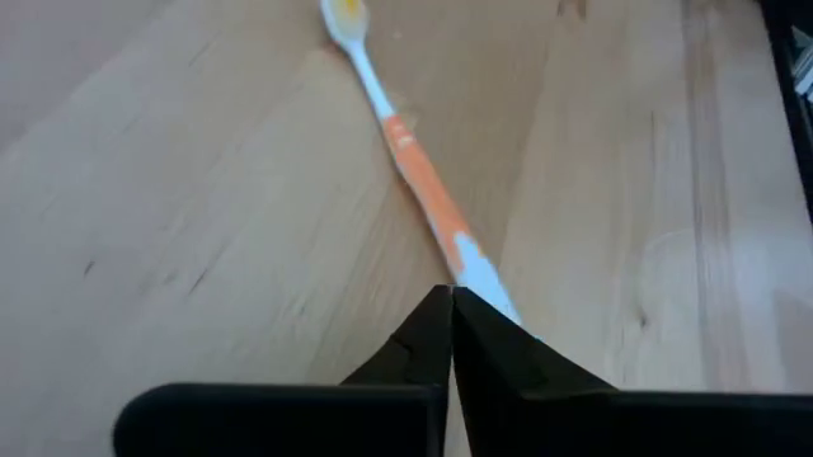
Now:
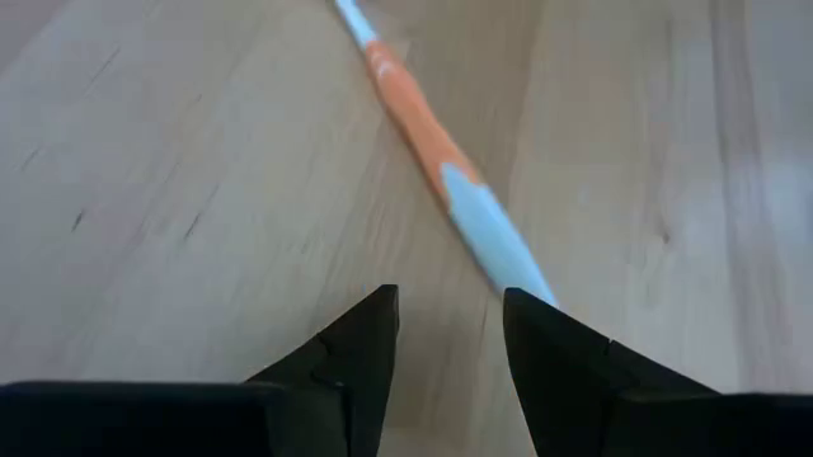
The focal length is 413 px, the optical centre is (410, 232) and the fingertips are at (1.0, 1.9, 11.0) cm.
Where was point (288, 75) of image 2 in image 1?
[307, 137]
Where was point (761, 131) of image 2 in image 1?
[731, 215]
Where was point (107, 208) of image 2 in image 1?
[115, 259]
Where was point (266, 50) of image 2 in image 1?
[288, 112]
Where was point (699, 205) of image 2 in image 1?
[674, 287]
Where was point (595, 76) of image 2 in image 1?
[584, 158]
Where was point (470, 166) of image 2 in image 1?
[476, 239]
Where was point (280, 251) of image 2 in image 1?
[278, 311]
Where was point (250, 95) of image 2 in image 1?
[268, 154]
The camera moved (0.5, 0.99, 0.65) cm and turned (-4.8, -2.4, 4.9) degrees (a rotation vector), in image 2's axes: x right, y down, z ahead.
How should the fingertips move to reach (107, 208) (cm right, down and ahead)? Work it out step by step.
In image 1: (115, 259)
Lens distortion: small
Corrected for the turn = (115, 259) rotated by (4.8, 2.4, -4.9) degrees = (143, 248)
Disparity in y = 248 - 208 = 40 px
Pixels from centre = 248 - 232 = 16 px
Depth = (focal length · move down - pixels from centre · move ahead) / disparity = (413 · 0.99 - 16 · 0.65) / 40 = (408.87 - 10.4) / 40 = 398.47 / 40 = 10.0 cm
Right of the camera = (x - centre x) · depth / focal length = (107 - 410) · 10.0 / 413 = -7.3 cm
Down from the camera = (y - centre y) · depth / focal length = (208 - 232) · 10.0 / 413 = -0.6 cm
Offset = (right, down, depth) - fingertips = (-7.3, -0.6, 10.0) - (1.0, 1.9, 11.0) = (-8.3, -2.5, -1.0) cm
Between the fingers? no
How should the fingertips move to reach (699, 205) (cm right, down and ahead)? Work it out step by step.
In image 1: (674, 287)
Lens distortion: small, but there's too little parallax to triangulate reliably
Depth by eye ≈ 16.2 cm
Right of the camera ≈ 11.5 cm
Down from the camera ≈ -1.1 cm
Offset = (right, down, depth) - fingertips = (11.5, -1.1, 16.2) - (1.0, 1.9, 11.0) = (10.5, -3.0, 5.2) cm
Between the fingers? no
